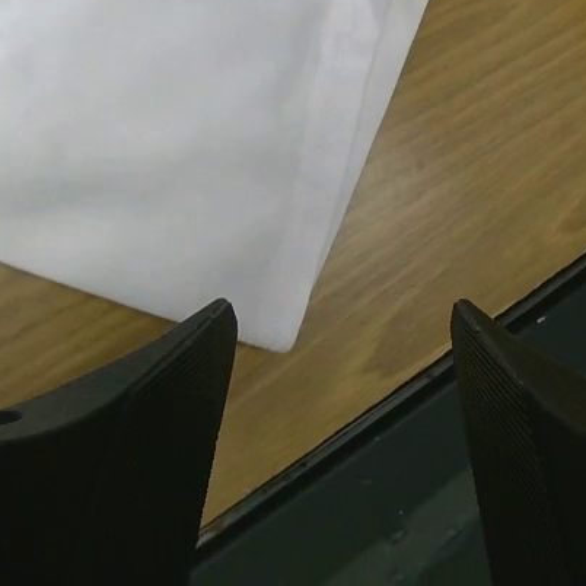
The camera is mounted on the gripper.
(1) Determine whether the cloth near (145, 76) is within 60 millimeters of the end-effector fingertips. Answer yes or no.
Solution: no
